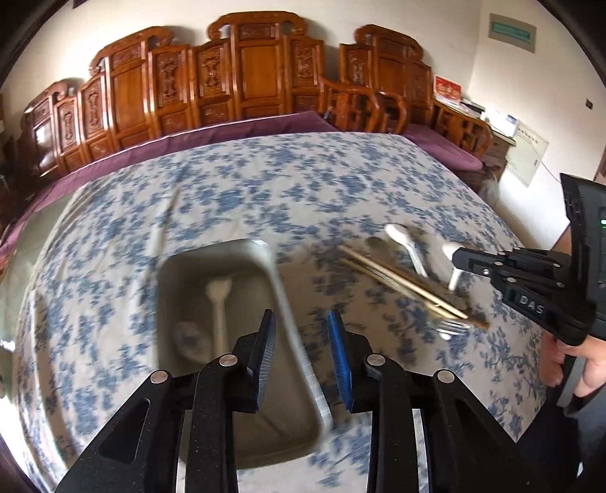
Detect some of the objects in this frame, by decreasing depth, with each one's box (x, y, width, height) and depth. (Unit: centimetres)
- purple seat cushion: [0, 111, 337, 148], 97.4 cm
- purple seat cushion: [403, 124, 80, 47], 86.5 cm
- white plastic spoon: [385, 223, 43, 55], 31.8 cm
- wooden chopstick: [339, 245, 130, 75], 27.5 cm
- white plastic spoon: [206, 278, 26, 79], 24.2 cm
- gray metal tray: [156, 239, 176, 229], 17.6 cm

